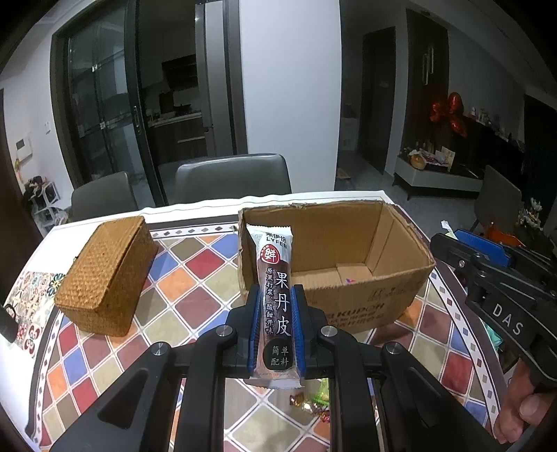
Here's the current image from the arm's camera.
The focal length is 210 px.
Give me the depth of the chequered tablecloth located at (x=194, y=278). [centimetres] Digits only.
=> 39.3
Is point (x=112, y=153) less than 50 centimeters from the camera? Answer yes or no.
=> No
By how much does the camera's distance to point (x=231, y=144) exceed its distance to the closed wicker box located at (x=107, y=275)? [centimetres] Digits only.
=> 103.1
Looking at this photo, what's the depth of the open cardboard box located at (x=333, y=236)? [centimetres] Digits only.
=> 34.3
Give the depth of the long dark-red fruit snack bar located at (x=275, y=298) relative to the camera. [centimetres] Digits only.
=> 10.6
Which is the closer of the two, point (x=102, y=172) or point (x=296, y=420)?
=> point (x=296, y=420)
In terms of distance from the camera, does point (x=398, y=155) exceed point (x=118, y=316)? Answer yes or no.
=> Yes
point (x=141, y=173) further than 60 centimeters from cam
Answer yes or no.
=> Yes
